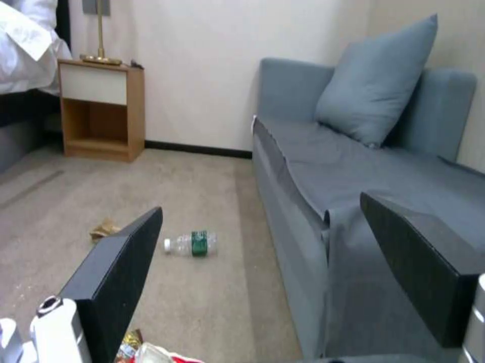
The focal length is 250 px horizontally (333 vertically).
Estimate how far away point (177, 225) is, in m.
1.03
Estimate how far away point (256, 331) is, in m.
0.65
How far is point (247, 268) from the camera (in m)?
0.86
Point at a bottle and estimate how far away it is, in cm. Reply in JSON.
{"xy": [199, 243], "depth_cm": 85.9}
